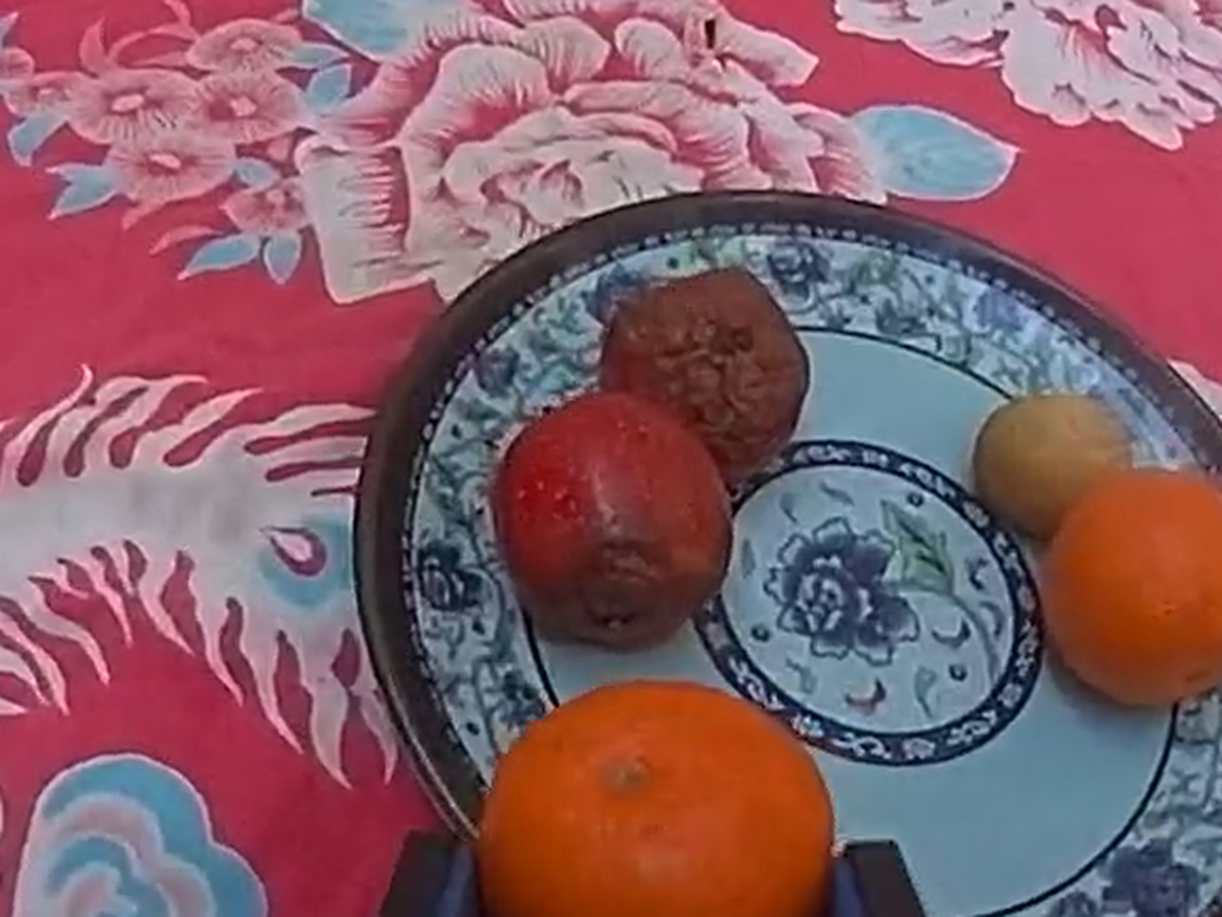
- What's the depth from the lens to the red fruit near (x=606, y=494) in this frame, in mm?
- 157 millimeters
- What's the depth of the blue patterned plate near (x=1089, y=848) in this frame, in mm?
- 172 millimeters
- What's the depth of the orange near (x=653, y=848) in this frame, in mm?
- 110 millimeters
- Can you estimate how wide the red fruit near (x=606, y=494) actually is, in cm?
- 2.9 centimeters
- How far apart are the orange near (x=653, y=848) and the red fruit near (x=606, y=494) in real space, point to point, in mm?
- 57 millimeters
